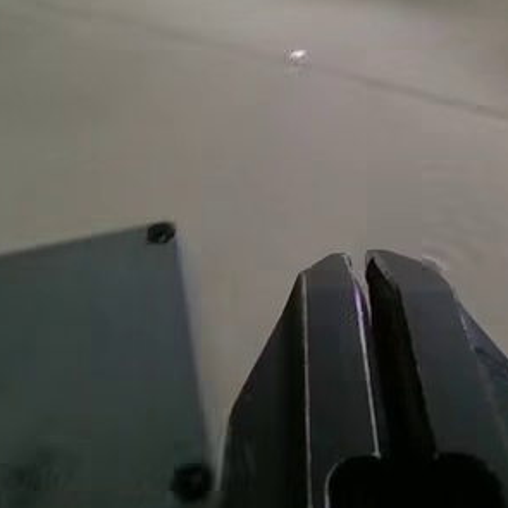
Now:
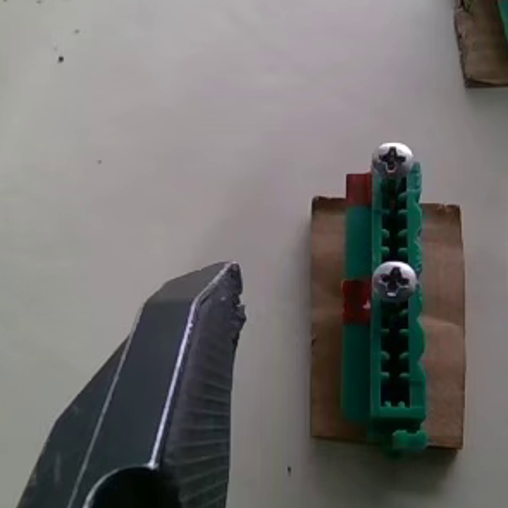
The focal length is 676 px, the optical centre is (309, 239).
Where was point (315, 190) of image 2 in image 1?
out of view
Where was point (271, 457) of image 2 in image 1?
out of view
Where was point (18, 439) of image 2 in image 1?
out of view
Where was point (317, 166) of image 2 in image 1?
out of view
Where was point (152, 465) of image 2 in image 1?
on the gripper
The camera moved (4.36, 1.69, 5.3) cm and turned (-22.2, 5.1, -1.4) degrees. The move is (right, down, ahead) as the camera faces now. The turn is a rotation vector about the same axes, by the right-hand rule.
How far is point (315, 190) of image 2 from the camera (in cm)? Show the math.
Match in image 1: out of view, so can't triangulate
Depth by eye ~ 12.8 cm
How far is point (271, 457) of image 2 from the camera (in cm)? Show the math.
Match in image 1: out of view, so can't triangulate
Depth by eye ~ 10.9 cm
